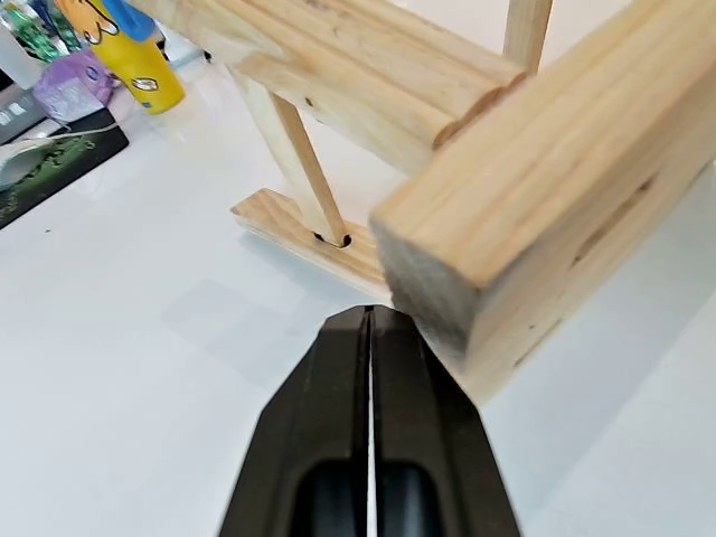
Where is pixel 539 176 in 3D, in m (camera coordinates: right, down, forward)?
(0.036, -0.024, 0.071)

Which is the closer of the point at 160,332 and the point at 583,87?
the point at 583,87

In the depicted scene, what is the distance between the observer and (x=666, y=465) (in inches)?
5.47

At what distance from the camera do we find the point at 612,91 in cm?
7.9

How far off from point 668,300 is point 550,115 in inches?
6.27

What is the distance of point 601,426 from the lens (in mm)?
153

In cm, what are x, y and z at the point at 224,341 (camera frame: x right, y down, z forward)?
(-9.8, 3.4, 23.7)

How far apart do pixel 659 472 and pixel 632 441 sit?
14mm

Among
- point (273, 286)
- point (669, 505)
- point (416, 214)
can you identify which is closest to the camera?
point (416, 214)

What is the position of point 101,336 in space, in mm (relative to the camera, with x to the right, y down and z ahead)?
(-212, 34, 274)

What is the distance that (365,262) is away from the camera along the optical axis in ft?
0.685

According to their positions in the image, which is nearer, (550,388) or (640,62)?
(640,62)

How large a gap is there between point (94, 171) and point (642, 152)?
600 mm

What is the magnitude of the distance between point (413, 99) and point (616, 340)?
0.159 m

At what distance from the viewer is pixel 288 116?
14.3 cm

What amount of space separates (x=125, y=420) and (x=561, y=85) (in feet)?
0.918

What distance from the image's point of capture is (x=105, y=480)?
7.95 inches

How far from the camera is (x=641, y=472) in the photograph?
140 millimetres

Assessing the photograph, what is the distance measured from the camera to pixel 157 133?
0.480 metres

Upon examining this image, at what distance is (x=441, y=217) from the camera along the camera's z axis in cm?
6.9

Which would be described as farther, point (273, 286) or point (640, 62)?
point (273, 286)

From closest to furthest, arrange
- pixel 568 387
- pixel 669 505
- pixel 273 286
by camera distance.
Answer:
pixel 669 505 < pixel 568 387 < pixel 273 286

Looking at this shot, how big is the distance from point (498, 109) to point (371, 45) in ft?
0.155
